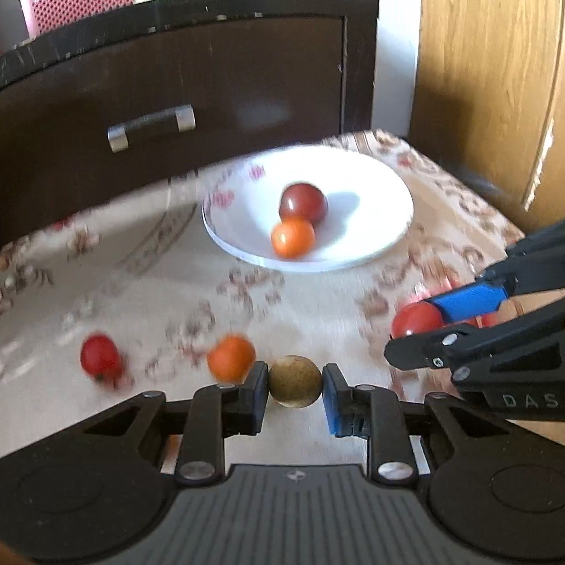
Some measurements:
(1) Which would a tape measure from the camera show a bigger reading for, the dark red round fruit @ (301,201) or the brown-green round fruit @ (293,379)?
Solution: the dark red round fruit
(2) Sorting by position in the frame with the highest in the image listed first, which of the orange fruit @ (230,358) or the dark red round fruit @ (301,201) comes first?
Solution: the dark red round fruit
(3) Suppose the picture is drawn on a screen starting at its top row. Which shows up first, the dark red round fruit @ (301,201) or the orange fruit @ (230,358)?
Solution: the dark red round fruit
